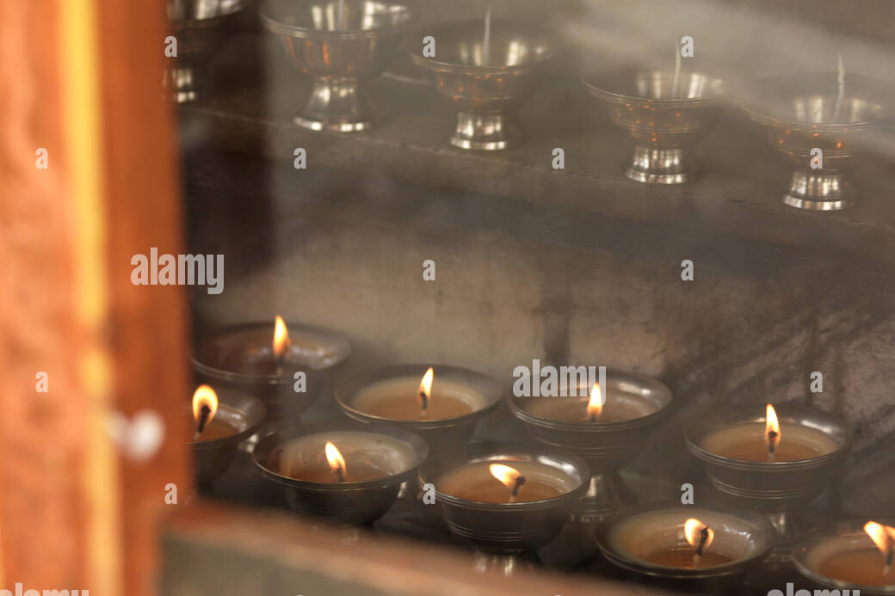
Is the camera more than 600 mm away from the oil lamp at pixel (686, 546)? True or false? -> true
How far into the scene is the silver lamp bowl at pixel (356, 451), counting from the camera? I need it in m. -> 1.063 m
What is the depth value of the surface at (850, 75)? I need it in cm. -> 108.6 cm
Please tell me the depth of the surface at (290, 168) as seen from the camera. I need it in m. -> 1.171 m
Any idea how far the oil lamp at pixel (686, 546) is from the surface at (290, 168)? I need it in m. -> 0.305 m
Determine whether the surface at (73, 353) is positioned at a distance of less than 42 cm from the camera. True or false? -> false
